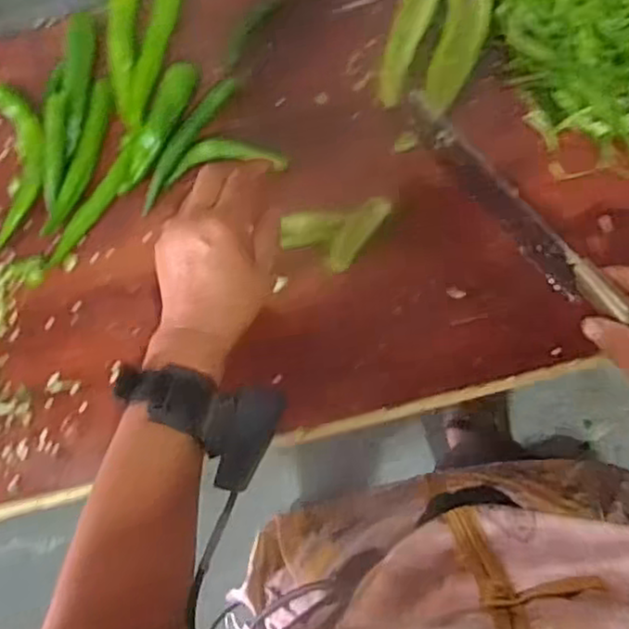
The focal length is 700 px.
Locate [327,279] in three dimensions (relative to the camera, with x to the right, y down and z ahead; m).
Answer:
(0.008, -0.027, 0.558)

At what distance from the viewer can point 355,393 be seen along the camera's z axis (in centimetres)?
55.7

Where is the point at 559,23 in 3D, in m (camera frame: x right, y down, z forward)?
(0.180, -0.215, 0.535)

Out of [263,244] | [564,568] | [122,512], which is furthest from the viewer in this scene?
[263,244]

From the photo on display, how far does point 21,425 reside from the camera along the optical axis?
55.6 centimetres

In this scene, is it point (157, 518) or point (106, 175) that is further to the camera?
point (106, 175)

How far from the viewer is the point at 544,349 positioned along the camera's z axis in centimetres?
53.9

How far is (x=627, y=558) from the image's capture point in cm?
30.8

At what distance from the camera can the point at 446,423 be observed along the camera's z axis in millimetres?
1247

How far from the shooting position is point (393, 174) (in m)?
0.55

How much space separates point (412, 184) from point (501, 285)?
0.10 m

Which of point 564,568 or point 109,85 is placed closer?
point 564,568

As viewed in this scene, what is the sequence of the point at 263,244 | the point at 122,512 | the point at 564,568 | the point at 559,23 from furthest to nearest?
the point at 559,23 > the point at 263,244 > the point at 122,512 > the point at 564,568

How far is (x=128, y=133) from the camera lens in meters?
0.56

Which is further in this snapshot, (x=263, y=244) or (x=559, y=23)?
(x=559, y=23)

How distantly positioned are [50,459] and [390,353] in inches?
11.39

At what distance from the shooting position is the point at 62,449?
1.817 feet

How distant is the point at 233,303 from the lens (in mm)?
446

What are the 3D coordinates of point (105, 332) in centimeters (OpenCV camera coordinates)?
(-17.4, 1.5, 56.3)

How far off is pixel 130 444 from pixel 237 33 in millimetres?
362

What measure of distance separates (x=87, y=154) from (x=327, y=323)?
0.24 m

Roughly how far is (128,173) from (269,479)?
796 millimetres

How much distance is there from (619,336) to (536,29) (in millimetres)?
253
